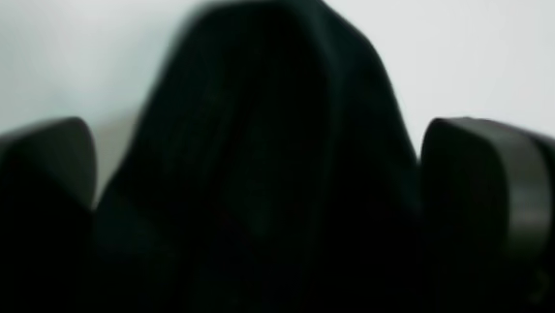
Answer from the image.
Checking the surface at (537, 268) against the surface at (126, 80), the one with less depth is the surface at (537, 268).
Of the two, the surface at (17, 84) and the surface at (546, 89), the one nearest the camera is the surface at (546, 89).
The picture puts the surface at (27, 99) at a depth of 171 mm.
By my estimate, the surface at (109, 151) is 162 mm from the camera.
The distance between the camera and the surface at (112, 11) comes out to 170 mm.
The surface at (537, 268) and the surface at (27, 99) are 157 mm apart.
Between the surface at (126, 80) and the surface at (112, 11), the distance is 24 mm.
